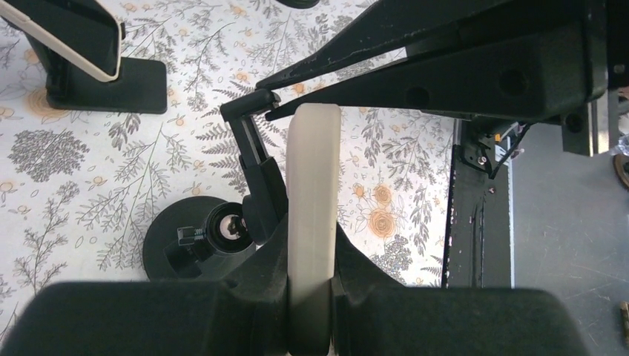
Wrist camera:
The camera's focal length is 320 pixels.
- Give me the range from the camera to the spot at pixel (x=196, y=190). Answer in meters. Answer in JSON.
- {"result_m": 0.361}
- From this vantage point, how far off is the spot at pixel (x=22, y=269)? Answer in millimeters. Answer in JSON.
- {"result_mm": 282}
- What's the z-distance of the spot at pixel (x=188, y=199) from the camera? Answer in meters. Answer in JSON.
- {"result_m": 0.344}
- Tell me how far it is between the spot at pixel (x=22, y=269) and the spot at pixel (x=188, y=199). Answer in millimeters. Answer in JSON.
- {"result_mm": 150}
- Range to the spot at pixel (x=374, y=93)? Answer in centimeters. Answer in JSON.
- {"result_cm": 12.2}
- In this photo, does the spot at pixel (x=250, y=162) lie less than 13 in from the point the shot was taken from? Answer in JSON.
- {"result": true}
